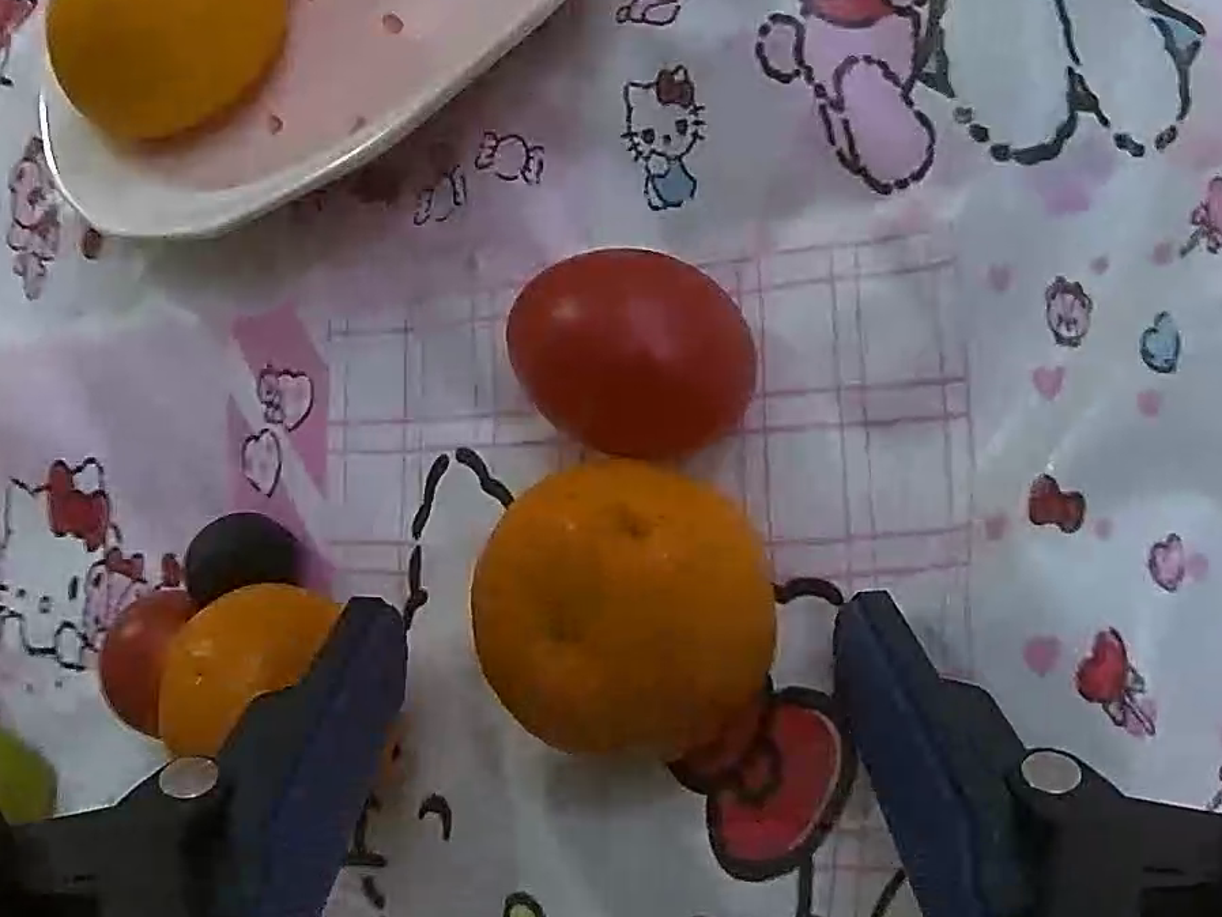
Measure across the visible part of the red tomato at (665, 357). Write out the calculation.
Actual span ≈ 3.7 cm
Opposite edges: (506, 341), (757, 367)
Apparent span = √((757 - 506)² + (367 - 341)²) = 252 px
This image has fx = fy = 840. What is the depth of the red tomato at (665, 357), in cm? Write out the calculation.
Distance from the camera = focal length × actual span / apparent span = 840 × 3.7 / 252 = 12.3 cm
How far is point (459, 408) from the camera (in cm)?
14.7
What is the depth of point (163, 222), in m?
0.152
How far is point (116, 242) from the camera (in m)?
0.184
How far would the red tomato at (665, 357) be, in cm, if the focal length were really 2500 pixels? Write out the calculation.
Distance from the camera = focal length × actual span / apparent span = 2500 × 3.7 / 252 = 36.7 cm
